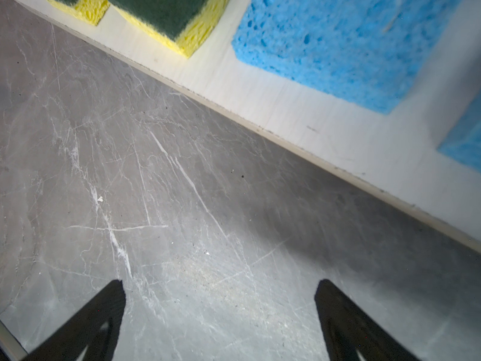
Sideways and up-down adjustment to point the claw at the blue sponge at column 353, row 48 in millimetres? A rough figure will do. Don't use digits. Answer: Right: fifty-two millimetres, up: ninety-three millimetres.
how far forward must the claw go to be level with the blue sponge at column 353, row 48
I need it in millimetres. A rough figure will do. Don't use digits. Answer: Twenty-nine millimetres.
